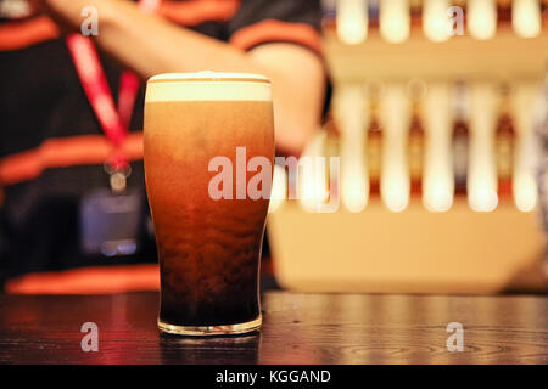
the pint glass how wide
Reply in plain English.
The pint glass is roughly 0.08 m across.

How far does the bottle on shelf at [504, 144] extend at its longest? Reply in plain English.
Measured end to end, the bottle on shelf at [504, 144] is approximately 0.24 m.

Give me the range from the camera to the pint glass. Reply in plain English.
The range from the camera to the pint glass is 0.89 m.

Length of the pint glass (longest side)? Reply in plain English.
The span of the pint glass along its longest direction is 0.18 m.

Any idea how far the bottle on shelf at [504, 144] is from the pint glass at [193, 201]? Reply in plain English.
The distance from the bottle on shelf at [504, 144] to the pint glass at [193, 201] is 1.93 m.

